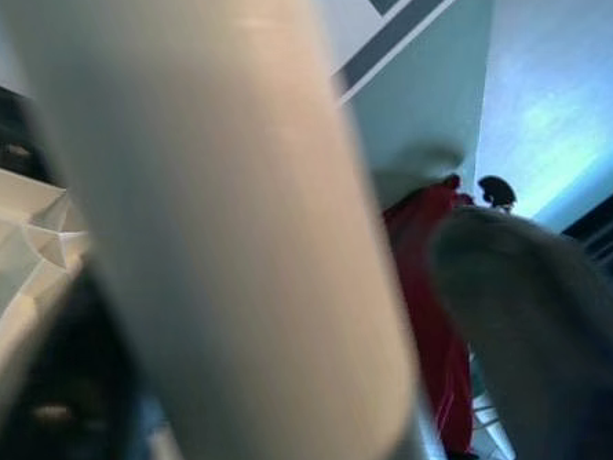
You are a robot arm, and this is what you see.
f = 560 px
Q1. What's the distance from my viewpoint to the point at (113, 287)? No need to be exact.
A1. Approx. 6 centimeters

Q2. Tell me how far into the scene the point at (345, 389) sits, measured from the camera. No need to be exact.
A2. Approx. 6 centimeters

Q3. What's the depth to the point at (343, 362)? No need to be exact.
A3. Approx. 6 centimeters

